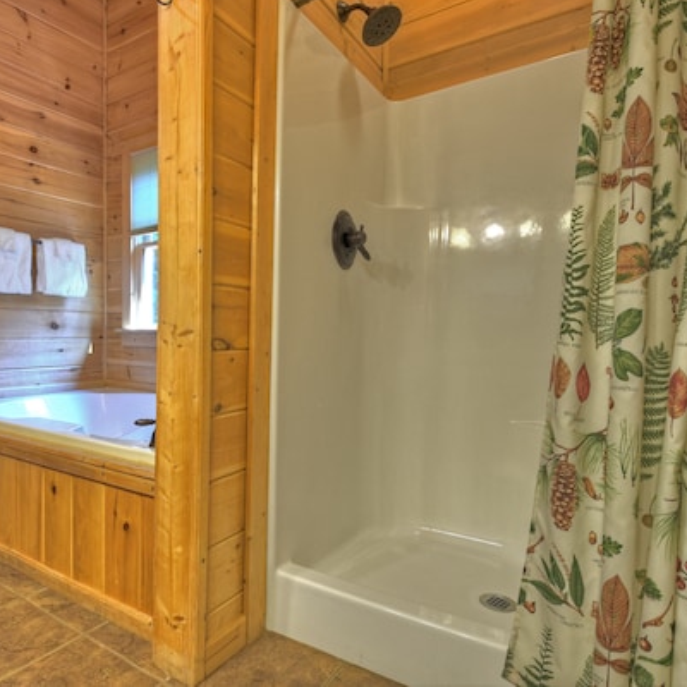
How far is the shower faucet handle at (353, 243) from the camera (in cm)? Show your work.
Edge pixels: (340, 210), (350, 268)
Actual size ≈ 21.4 cm
Apparent size = √((350 − 340)² + (268 − 210)²) = 59 px
Focal length ≈ 470 px
Distance from the camera = focal length × actual size / apparent size = 470 × 21.4 / 59 = 170.5 cm
